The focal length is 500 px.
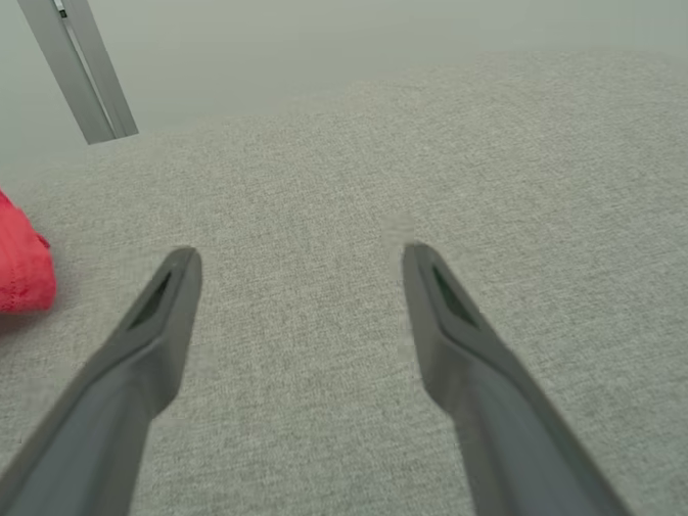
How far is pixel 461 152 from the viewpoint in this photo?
296 millimetres

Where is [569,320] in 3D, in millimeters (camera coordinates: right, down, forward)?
(84, 23, 204)

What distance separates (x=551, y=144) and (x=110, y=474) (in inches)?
11.36

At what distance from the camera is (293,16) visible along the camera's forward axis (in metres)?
0.623

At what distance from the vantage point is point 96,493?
60mm

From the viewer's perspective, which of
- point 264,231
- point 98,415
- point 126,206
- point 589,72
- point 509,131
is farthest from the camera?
point 589,72

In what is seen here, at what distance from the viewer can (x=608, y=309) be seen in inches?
8.13

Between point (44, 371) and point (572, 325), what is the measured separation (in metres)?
0.210

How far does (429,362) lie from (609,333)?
135 mm

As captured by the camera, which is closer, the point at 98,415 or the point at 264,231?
the point at 98,415

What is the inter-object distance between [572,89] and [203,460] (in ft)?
1.058

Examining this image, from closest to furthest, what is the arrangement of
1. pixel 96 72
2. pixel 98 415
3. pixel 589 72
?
pixel 98 415 < pixel 589 72 < pixel 96 72

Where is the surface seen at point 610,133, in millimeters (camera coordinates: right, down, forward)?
(150, -71, 301)

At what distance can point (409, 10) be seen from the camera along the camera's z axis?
0.654m

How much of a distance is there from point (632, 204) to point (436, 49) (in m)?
0.517

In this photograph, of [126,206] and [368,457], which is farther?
[126,206]

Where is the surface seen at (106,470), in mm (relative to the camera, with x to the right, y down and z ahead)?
(-30, 27, 63)

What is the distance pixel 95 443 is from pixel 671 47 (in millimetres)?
945

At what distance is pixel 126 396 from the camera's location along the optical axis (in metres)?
0.071

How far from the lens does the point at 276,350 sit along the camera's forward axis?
20.1 cm

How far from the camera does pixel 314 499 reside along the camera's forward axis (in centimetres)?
16.2

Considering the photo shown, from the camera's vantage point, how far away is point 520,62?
401 millimetres

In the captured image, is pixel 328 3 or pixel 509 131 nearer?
pixel 509 131
